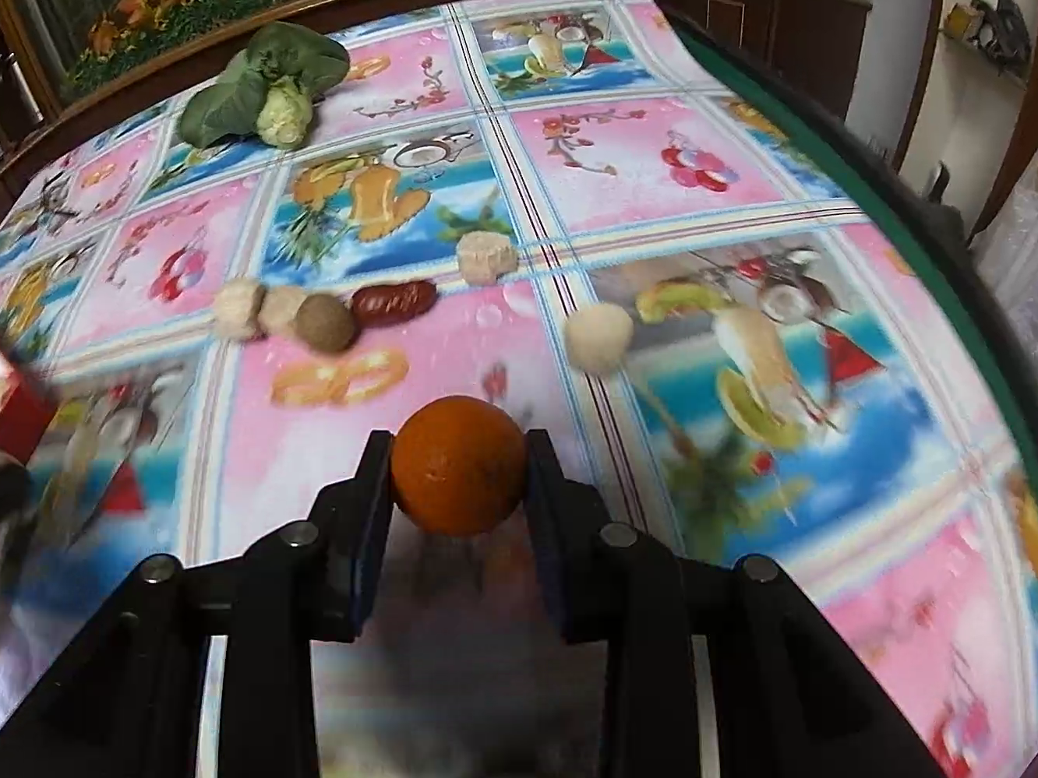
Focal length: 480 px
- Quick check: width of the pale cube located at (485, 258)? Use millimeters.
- 23 millimeters
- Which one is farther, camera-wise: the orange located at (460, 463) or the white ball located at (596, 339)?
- the white ball
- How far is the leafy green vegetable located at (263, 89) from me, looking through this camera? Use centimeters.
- 26.7 centimeters
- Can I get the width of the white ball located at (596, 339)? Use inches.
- 0.9 inches
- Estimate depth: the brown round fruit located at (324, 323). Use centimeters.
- 15.9 centimeters
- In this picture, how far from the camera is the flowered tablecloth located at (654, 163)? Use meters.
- 0.219 meters
